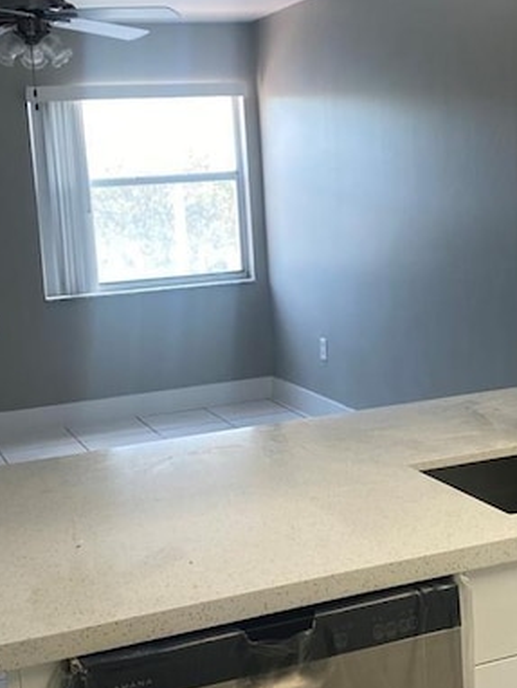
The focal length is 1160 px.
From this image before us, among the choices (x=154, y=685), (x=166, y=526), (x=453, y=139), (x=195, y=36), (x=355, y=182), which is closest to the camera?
(x=154, y=685)

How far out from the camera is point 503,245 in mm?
4808

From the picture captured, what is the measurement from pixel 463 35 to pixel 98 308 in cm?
326

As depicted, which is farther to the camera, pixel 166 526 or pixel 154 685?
pixel 166 526

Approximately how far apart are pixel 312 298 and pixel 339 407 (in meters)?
0.71

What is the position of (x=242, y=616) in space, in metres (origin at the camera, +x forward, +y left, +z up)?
(1.61, 0.02, -0.37)

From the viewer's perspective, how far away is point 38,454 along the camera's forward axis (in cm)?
639

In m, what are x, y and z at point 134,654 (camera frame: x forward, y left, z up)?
(1.55, 0.16, -0.41)

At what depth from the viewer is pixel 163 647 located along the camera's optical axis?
1.56 meters

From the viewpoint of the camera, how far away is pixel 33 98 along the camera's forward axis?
23.0 feet

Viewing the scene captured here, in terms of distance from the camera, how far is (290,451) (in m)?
2.35

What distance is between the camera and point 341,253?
21.0 ft

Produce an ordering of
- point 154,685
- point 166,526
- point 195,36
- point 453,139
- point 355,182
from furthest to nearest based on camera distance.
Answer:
point 195,36 → point 355,182 → point 453,139 → point 166,526 → point 154,685

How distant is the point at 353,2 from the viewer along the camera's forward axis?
593cm

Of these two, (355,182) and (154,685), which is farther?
(355,182)

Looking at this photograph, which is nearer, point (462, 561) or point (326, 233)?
point (462, 561)

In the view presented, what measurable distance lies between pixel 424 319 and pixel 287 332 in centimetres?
199

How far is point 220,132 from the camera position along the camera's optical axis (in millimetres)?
7542

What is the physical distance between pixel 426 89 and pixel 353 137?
2.74 ft

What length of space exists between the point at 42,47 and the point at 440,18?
69.2 inches

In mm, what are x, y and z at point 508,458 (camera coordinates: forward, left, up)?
(2317, -505, -230)

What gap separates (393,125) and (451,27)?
2.27 ft

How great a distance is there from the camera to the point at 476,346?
16.7 feet
